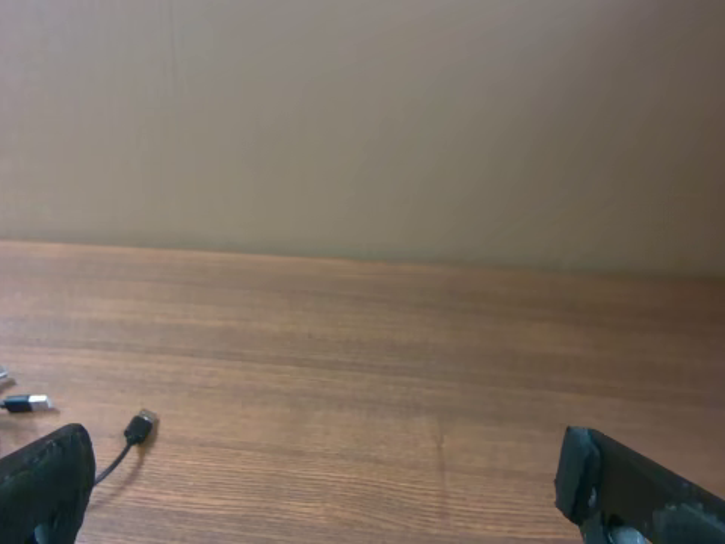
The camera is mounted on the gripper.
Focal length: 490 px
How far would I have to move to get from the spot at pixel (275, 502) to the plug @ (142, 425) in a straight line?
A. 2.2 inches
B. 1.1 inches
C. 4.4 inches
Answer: C
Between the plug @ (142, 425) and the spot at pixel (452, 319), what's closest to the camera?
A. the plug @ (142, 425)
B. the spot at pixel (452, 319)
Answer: A
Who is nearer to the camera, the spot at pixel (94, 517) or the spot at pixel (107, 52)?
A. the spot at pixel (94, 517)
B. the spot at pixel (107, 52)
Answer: A
